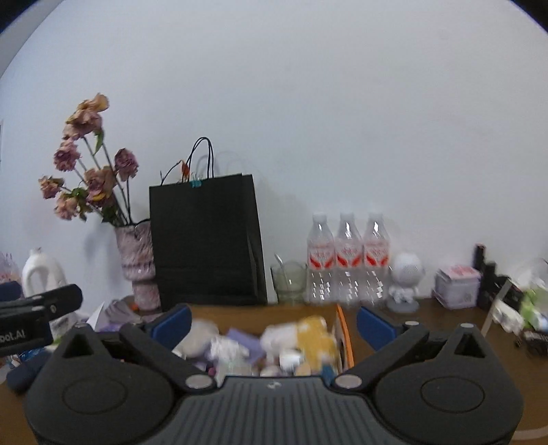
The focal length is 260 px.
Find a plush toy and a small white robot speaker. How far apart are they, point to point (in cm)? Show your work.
Plush toy: pixel (316, 343), depth ~ 37.9 cm
Small white robot speaker: pixel (406, 268), depth ~ 50.5 cm
Offset in the image plane ~ 24.6 cm
Depth offset = 50.5 - 37.9 = 12.6 cm
Straight-line distance = sqrt(offset in the image plane**2 + depth offset**2) = sqrt(24.6**2 + 12.6**2) = 27.6 cm
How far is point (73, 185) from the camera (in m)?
0.707
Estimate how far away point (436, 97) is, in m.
0.451
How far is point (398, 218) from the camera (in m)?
0.551
